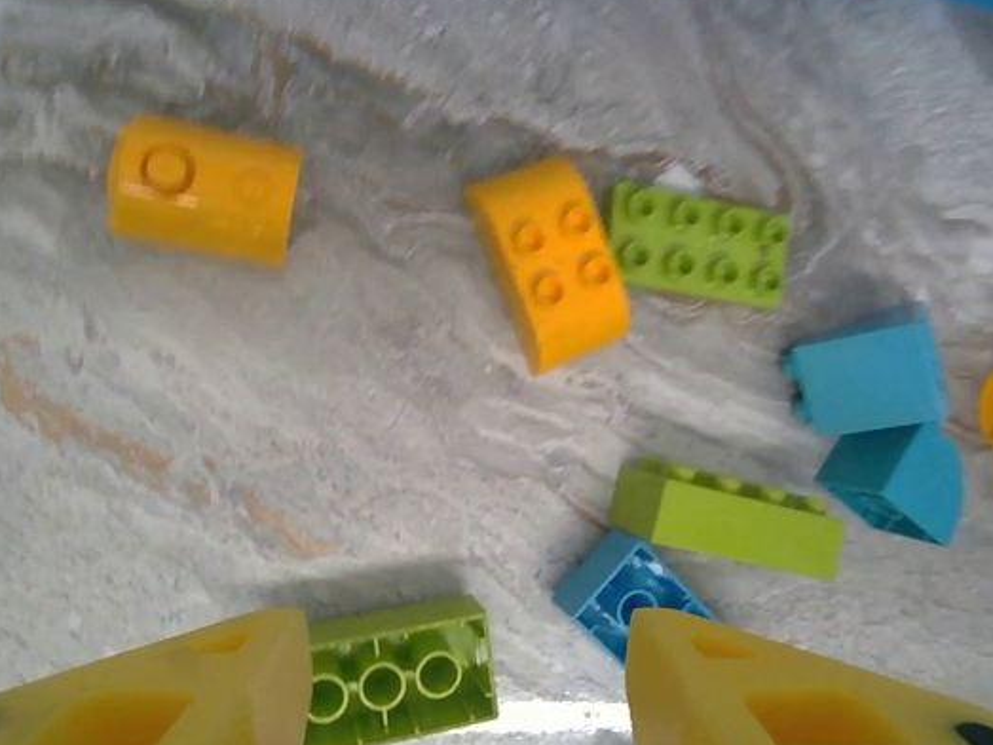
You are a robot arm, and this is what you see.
Scanning this photo from top to bottom, which of the blue brick @ (629, 592) or the rounded orange brick @ (204, 191) do you reach last? Answer: the blue brick
If the frame were rotated by two half-turns, where would the upturned lime brick @ (397, 677) sit relative to the blue brick @ (629, 592), right or left? Answer: left
Knock the rounded orange brick @ (204, 191) into the upturned lime brick @ (397, 677): which way does the upturned lime brick @ (397, 677) go on camera, right or left? Answer: right
With the photo rotated by two full turns, is the rounded orange brick @ (204, 191) to the right or left of the blue brick @ (629, 592)? Answer: left
Suppose you tipped the photo onto its side so its top edge faced right. Which of the upturned lime brick @ (397, 677) or the rounded orange brick @ (204, 191) would sit nearer the left edge? Answer: the upturned lime brick
